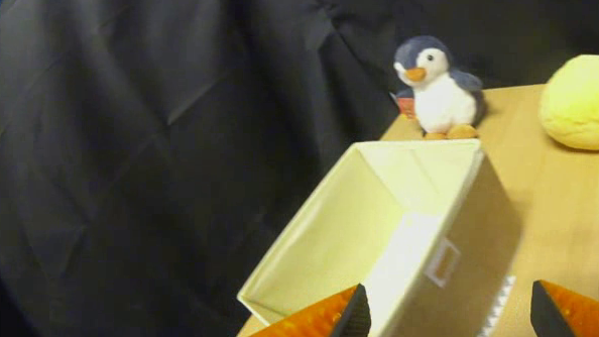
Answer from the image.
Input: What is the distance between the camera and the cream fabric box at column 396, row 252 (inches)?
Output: 17 inches
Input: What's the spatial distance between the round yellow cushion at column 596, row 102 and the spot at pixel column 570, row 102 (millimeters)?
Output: 36 millimeters
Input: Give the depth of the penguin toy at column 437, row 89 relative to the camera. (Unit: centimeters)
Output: 50 centimeters
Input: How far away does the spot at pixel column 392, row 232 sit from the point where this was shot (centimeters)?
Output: 45 centimeters
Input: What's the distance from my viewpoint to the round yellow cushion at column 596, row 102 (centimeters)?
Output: 26 centimeters
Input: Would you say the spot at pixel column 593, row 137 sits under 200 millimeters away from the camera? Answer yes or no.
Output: no
